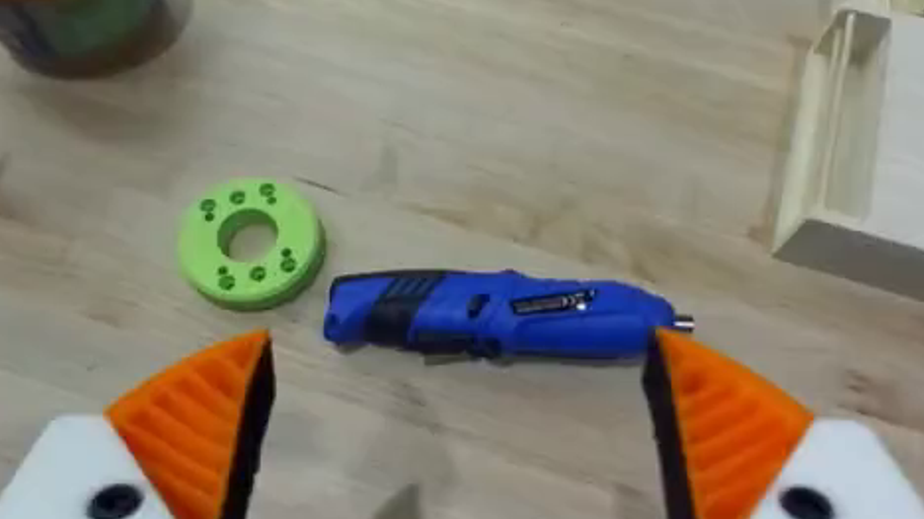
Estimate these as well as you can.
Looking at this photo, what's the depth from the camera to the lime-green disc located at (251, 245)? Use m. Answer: Approximately 0.471 metres.
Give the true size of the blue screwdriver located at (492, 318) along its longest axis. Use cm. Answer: I make the blue screwdriver located at (492, 318) about 21.6 centimetres.
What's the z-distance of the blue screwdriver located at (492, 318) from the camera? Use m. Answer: 0.410 metres.
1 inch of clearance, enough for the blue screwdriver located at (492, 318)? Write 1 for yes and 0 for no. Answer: 0
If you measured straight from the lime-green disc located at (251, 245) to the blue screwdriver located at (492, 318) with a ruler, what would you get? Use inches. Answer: approx 6.7 inches
